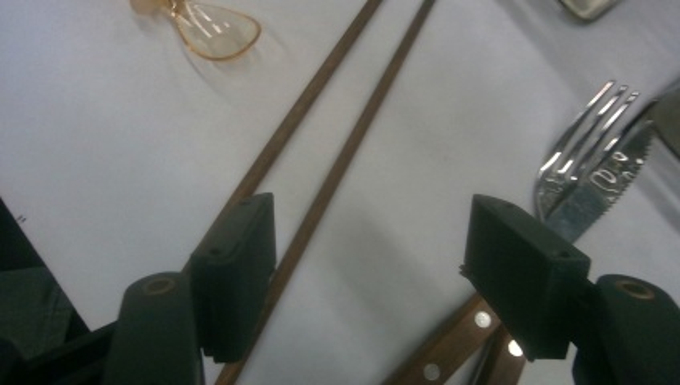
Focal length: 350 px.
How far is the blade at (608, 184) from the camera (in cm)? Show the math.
Physical size ≈ 1.6 cm
Edge pixels: (591, 168), (619, 195)
Apparent size = √((619 - 591)² + (195 - 168)²) = 39 px
Distance from the camera = focal length × physical size / apparent size = 350 × 1.6 / 39 = 14.4 cm
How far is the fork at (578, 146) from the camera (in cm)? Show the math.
Physical size ≈ 1.9 cm
Edge pixels: (563, 134), (597, 163)
Apparent size = √((597 - 563)² + (163 - 134)²) = 45 px
Distance from the camera = focal length × physical size / apparent size = 350 × 1.9 / 45 = 14.8 cm
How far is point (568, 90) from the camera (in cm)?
16.2
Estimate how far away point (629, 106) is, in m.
0.163
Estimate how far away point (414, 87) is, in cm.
15.6
